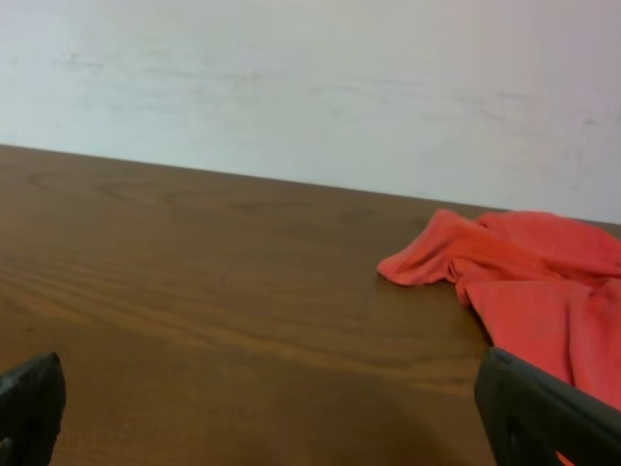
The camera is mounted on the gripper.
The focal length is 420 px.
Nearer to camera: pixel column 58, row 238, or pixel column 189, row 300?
pixel column 189, row 300
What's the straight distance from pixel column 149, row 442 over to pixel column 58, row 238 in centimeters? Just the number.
27.5
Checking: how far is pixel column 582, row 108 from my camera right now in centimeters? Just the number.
54.0
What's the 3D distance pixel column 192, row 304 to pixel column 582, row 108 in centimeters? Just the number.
51.4
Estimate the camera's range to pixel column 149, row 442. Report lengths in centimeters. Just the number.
25.3
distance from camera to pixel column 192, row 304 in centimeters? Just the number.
36.6
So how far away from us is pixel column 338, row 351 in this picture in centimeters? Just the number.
34.0
